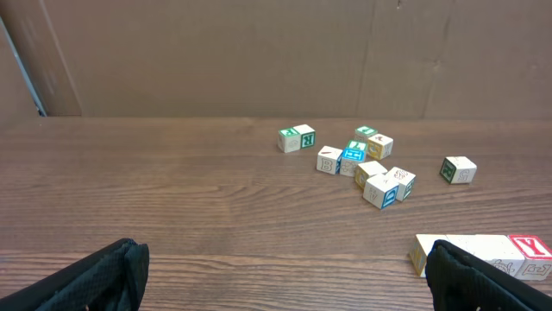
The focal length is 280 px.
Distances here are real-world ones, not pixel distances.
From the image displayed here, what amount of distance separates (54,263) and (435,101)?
2.253ft

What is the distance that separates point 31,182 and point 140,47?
322mm

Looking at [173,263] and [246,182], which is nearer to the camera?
[173,263]

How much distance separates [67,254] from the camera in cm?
29.4

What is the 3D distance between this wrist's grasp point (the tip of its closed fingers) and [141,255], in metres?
0.05

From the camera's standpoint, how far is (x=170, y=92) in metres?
0.62

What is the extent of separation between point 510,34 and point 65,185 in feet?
2.65

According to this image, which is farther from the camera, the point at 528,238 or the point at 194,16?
the point at 194,16

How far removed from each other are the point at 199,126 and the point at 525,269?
53.1 centimetres

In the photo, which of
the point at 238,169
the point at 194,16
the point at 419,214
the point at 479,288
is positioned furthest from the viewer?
the point at 194,16

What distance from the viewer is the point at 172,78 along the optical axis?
0.60m

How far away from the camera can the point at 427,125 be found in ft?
1.88

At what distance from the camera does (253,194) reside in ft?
1.25

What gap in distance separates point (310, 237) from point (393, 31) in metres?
0.43

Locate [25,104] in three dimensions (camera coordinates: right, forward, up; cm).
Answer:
(-57.1, 62.8, 11.8)

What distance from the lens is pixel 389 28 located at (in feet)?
1.73

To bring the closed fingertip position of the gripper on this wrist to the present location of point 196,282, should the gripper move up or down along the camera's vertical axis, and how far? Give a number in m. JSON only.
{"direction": "down", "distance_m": 0.086}

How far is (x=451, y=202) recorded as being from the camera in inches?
14.35

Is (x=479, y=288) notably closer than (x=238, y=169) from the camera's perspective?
Yes

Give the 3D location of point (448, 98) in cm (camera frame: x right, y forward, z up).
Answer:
(36.3, 59.2, 12.4)

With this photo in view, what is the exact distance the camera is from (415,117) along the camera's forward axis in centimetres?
61.2

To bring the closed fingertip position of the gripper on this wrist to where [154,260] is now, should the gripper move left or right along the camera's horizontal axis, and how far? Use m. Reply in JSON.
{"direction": "left", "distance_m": 0.126}

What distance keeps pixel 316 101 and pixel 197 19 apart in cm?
28.9

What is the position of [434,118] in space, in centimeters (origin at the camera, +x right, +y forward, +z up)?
(34.1, 60.5, 8.2)

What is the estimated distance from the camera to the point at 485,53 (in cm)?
54.5

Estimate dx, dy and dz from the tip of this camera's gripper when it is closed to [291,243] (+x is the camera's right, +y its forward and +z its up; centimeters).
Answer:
(1.6, 21.3, -6.2)

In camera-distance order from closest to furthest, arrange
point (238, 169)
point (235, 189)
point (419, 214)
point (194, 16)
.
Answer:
point (419, 214) → point (235, 189) → point (238, 169) → point (194, 16)
